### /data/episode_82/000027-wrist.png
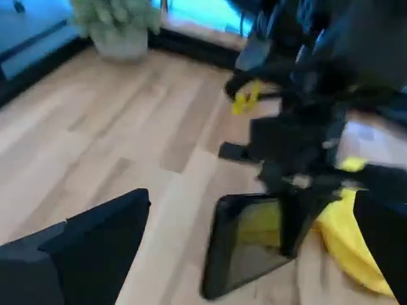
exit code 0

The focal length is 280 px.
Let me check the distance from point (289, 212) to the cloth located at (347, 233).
119 mm

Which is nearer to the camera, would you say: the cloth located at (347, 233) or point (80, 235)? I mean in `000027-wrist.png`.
point (80, 235)

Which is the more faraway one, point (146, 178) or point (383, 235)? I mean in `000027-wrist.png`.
point (146, 178)

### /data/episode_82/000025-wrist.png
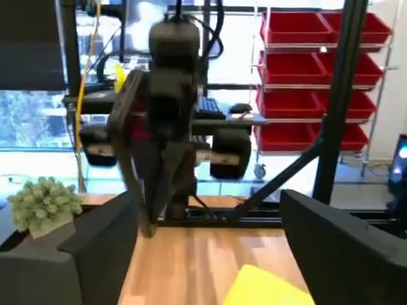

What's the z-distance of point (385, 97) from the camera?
2672 mm

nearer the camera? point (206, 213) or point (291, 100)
point (206, 213)

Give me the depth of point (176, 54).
320 mm

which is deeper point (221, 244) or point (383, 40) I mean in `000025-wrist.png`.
point (383, 40)

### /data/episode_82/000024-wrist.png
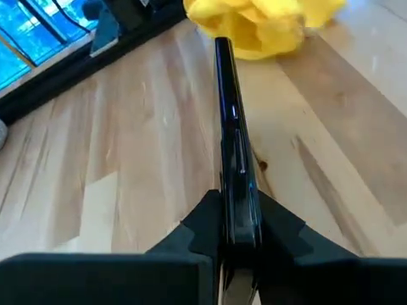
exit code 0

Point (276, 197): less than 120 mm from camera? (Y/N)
N

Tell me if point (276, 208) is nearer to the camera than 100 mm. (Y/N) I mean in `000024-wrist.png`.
Y

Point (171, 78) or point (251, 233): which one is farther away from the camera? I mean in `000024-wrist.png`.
point (171, 78)

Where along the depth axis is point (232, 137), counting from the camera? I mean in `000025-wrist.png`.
296 mm

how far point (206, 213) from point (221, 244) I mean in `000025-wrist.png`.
107 mm

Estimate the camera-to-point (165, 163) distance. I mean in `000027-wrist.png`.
396 mm

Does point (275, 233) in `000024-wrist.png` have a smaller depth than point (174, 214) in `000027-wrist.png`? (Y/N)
Y

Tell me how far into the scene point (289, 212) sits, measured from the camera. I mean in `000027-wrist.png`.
247 mm

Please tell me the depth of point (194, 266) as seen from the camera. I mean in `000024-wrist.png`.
35 mm

